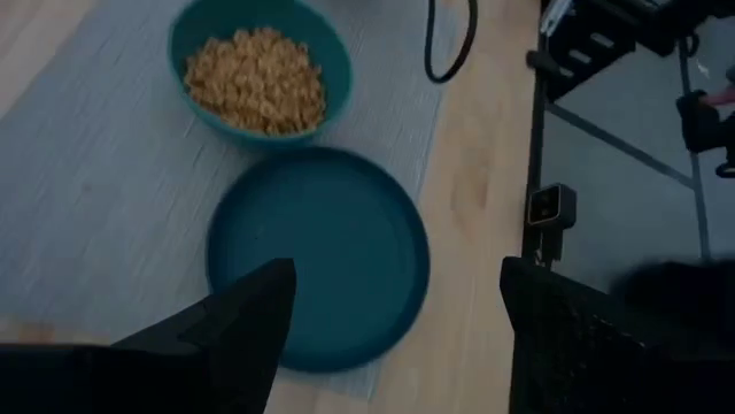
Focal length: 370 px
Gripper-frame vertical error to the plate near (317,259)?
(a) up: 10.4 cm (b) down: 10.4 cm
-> b
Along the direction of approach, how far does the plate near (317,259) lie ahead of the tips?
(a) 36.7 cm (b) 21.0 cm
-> b
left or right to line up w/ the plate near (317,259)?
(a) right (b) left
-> b
